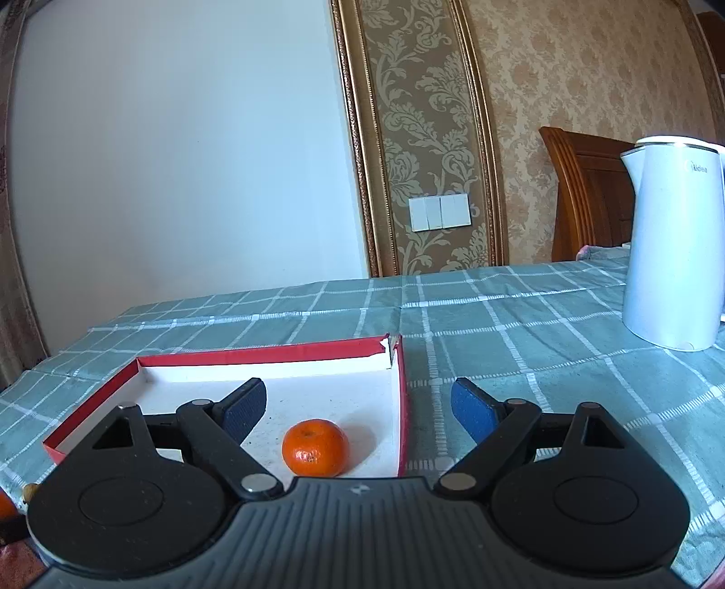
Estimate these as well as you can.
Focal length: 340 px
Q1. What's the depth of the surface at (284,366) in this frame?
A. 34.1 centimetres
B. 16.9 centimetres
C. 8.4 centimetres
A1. A. 34.1 centimetres

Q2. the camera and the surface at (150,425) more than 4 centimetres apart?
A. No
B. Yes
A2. B. Yes

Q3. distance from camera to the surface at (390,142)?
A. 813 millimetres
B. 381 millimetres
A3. A. 813 millimetres

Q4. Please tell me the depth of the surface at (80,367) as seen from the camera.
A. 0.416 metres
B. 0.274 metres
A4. A. 0.416 metres

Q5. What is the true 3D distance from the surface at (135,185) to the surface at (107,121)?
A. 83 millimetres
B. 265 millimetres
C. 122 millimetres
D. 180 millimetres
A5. B. 265 millimetres

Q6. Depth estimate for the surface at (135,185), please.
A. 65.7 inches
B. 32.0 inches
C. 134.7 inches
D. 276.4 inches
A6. B. 32.0 inches

